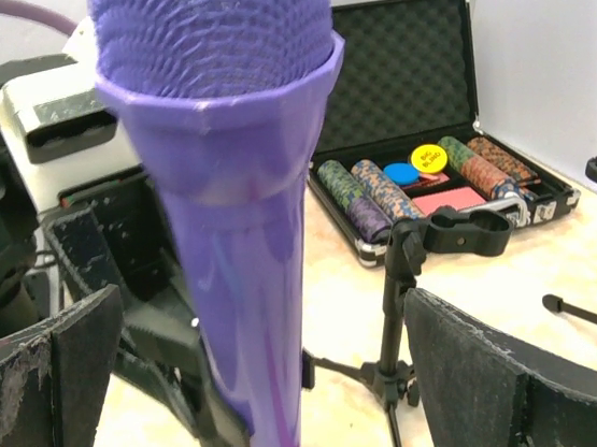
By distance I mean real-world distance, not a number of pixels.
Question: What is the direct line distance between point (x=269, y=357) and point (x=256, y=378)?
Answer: Roughly 1.1 cm in a straight line.

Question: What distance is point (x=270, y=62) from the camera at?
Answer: 8.6 cm, roughly.

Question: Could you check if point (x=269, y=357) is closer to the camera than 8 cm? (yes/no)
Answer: No.

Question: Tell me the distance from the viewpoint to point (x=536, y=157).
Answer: Approximately 78.0 cm.

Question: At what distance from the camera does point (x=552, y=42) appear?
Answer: It's 70.3 cm away.

